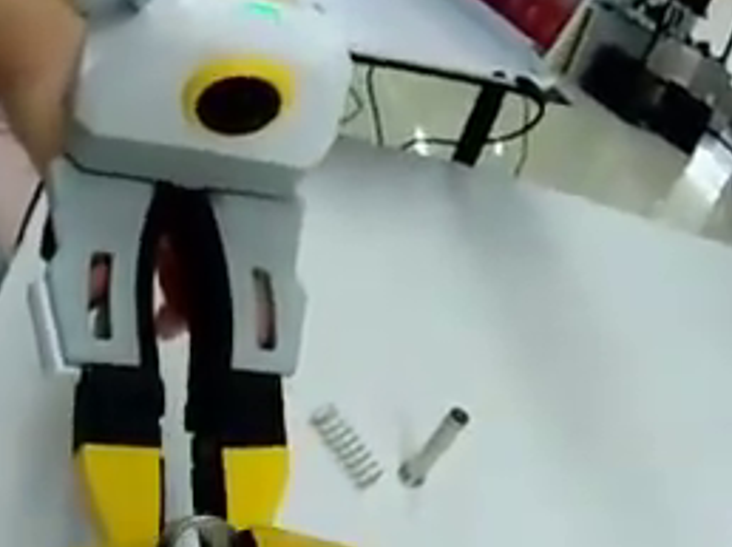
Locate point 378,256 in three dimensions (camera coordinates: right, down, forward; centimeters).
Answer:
(1.1, -1.4, 48.3)

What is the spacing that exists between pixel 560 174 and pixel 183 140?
3.32 m

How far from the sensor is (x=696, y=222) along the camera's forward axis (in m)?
3.66

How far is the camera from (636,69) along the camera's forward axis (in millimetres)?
4633

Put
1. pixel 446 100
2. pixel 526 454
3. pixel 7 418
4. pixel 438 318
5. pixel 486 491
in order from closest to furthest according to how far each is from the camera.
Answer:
pixel 7 418 → pixel 486 491 → pixel 526 454 → pixel 438 318 → pixel 446 100

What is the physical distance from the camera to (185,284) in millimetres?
186

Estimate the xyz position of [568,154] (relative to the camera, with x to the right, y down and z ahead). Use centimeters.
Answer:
(129.4, -71.3, 356.2)

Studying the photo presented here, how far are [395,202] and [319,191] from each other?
3.02 inches

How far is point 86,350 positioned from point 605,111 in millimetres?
5268

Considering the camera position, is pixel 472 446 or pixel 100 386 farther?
pixel 472 446

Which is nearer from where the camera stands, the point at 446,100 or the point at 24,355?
the point at 24,355

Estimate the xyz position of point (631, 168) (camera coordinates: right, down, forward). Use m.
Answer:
(1.906, -0.704, 3.909)

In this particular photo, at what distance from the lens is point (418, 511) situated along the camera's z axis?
31.2 centimetres

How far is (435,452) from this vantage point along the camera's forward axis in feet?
1.00

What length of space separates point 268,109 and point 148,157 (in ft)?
0.12

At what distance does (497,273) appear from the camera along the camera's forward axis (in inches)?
20.90

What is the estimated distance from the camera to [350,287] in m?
0.44

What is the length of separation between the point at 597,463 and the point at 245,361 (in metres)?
0.33

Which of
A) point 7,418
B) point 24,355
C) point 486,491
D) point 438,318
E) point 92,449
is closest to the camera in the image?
point 92,449

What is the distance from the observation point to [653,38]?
457.8 centimetres

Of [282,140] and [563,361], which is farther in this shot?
[563,361]

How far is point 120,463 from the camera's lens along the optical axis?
5.29 inches

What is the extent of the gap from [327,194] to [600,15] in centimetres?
512.6
